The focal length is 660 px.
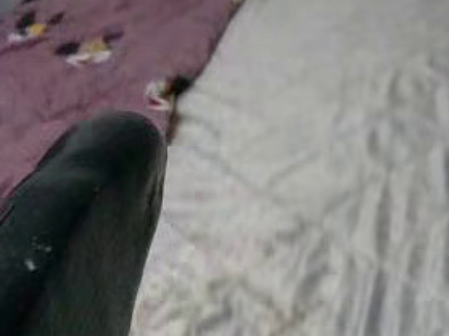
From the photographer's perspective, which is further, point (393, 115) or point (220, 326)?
point (393, 115)

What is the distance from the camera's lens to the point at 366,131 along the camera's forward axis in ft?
2.479

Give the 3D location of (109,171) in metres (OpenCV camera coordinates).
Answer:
(-0.014, 0.000, 0.085)

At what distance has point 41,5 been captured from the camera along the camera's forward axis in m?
1.482

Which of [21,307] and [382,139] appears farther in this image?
[382,139]

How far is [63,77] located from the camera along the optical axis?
117.3 cm

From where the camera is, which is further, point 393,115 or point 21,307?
point 393,115

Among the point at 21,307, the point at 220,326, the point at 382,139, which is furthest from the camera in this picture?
the point at 382,139

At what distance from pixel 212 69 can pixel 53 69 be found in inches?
12.51

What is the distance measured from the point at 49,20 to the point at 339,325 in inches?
42.84

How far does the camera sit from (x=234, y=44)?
113.1cm

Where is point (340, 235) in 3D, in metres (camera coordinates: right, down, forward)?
(0.109, 0.064, 0.619)

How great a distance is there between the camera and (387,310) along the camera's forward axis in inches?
20.62

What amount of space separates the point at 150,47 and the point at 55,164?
3.640 ft

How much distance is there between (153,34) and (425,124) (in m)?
0.639

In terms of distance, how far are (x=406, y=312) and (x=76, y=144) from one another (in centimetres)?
47.1

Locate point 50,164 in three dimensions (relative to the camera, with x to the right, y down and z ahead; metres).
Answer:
(-0.021, -0.001, 0.084)

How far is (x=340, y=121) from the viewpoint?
0.797 meters

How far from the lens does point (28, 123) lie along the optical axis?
3.470 feet

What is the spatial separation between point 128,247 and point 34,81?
1.154 m

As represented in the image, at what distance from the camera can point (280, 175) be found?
0.739 meters

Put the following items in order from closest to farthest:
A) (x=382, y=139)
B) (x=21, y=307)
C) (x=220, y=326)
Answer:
(x=21, y=307) → (x=220, y=326) → (x=382, y=139)

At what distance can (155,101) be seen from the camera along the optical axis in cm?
96.3
